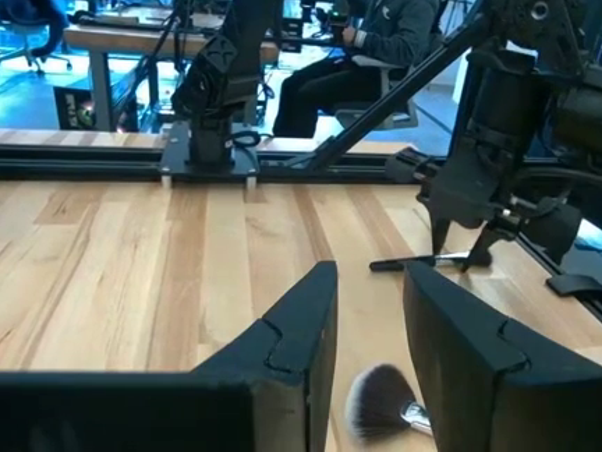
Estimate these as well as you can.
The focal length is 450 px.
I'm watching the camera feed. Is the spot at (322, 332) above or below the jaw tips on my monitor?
Below
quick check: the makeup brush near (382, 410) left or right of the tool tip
Right
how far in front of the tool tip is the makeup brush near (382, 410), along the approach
~5.4 inches
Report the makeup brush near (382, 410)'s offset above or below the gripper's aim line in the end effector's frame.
Down by 6.9 inches
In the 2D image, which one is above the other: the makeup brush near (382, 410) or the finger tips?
The finger tips
